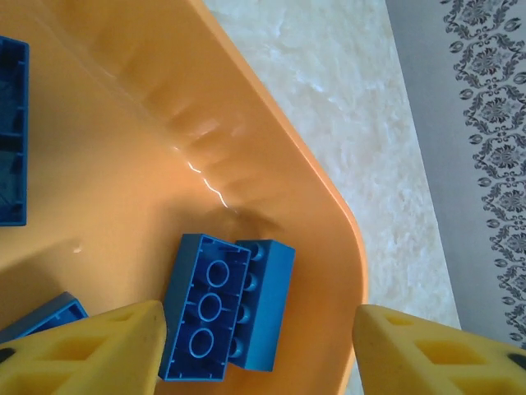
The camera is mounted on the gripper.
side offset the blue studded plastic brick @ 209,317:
left by 0.024 meters
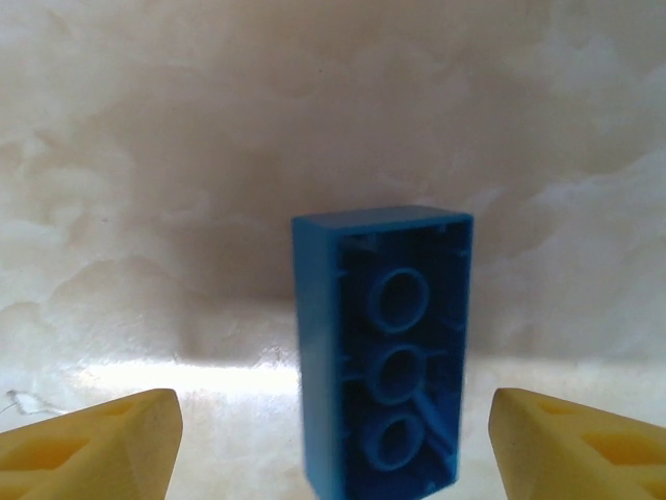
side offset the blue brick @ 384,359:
right by 0.010 meters
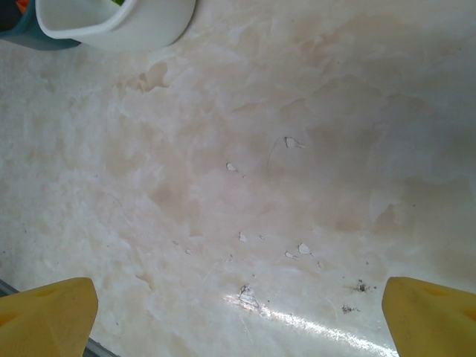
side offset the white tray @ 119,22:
left by 0.084 meters
